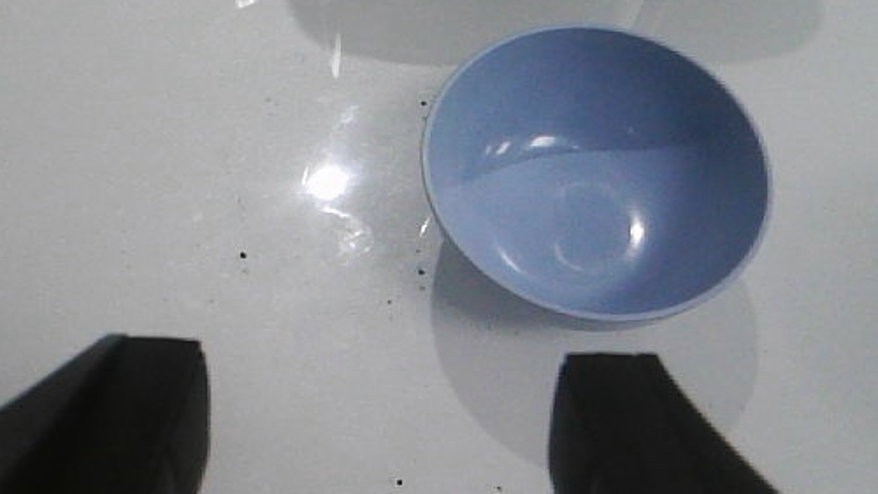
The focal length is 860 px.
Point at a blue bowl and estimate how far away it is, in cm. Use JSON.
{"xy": [596, 174], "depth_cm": 39.5}
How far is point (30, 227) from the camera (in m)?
0.383
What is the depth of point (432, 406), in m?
0.344
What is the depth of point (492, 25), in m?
0.443
